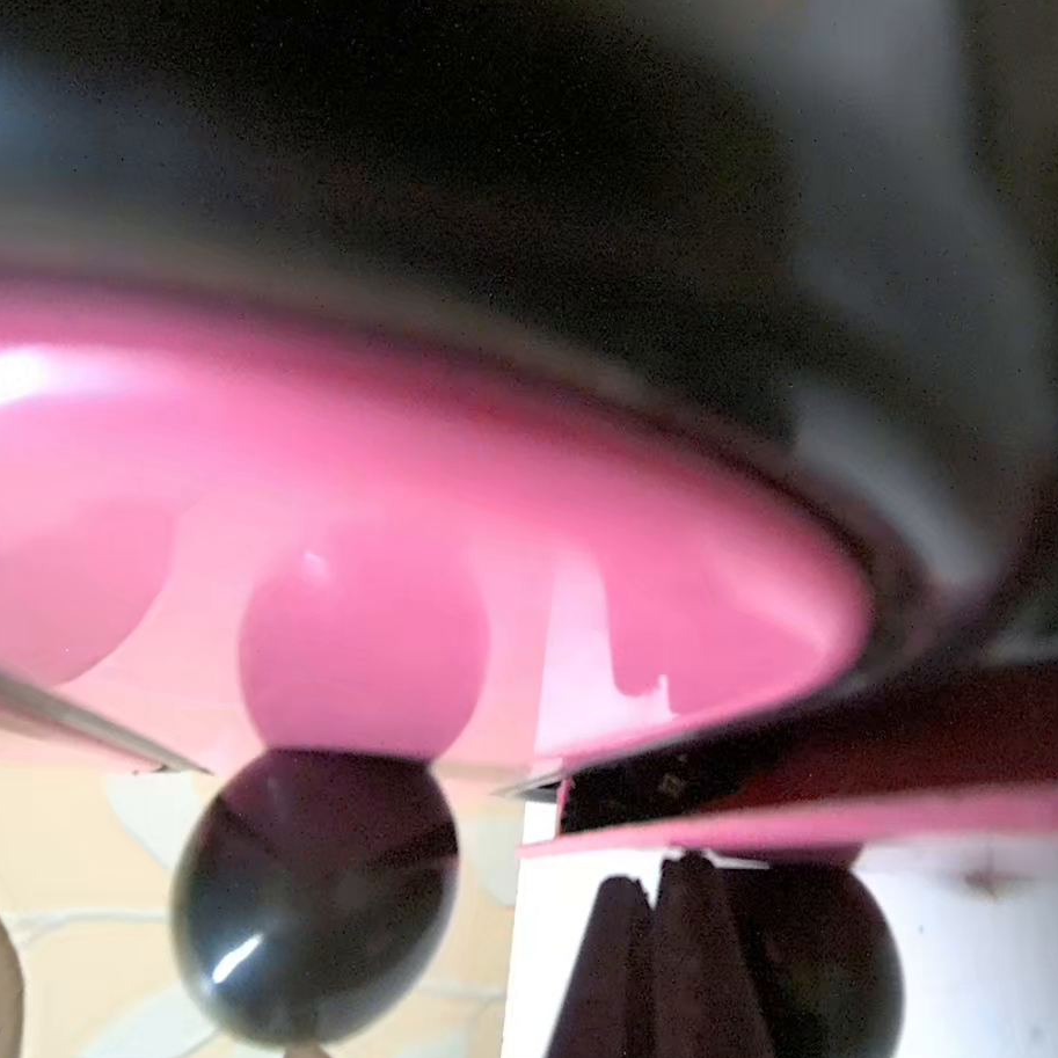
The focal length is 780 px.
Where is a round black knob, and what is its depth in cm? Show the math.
Position in the image: (313, 897)
Opposite edges: (174, 888), (449, 910)
Size in pixels = sqrt((449 - 174)^2 + (910 - 888)^2) = 276 px
Actual size ≈ 2.9 cm
Depth = focal length * actual size / size in pixels = 780 * 2.9 / 276 = 8.2 cm
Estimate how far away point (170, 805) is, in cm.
44.5
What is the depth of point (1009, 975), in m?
0.107
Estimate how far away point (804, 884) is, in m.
0.102
